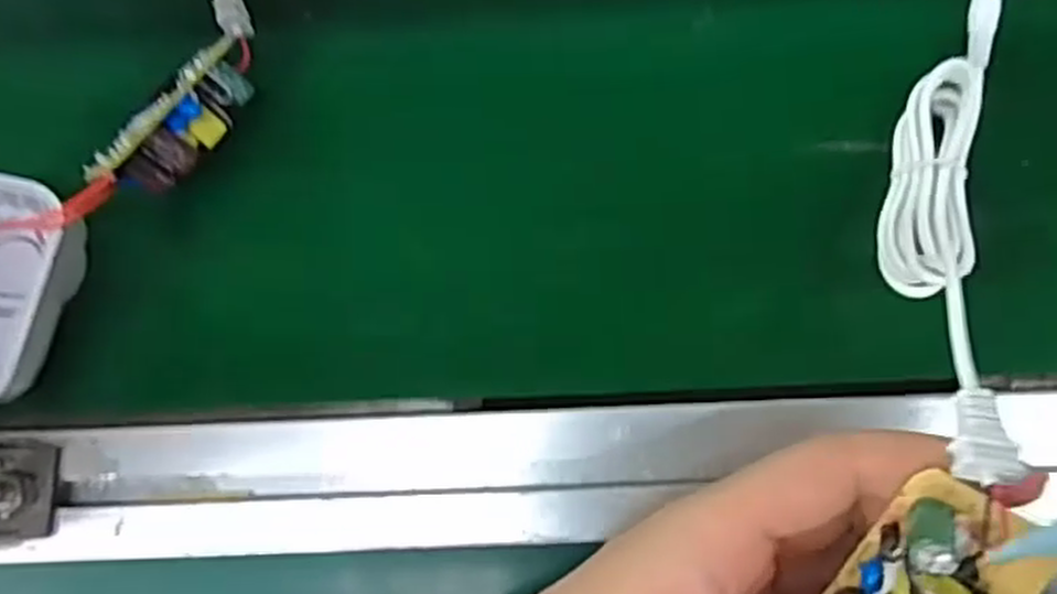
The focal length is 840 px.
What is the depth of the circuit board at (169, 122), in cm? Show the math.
Opposite edges: (231, 36), (85, 184)
Actual size: about 6.9 cm
Size in the image = sqrt((231 - 85)^2 + (184 - 36)^2) = 208 px
Depth = focal length * actual size / size in the image = 840 * 6.9 / 208 = 27.9 cm
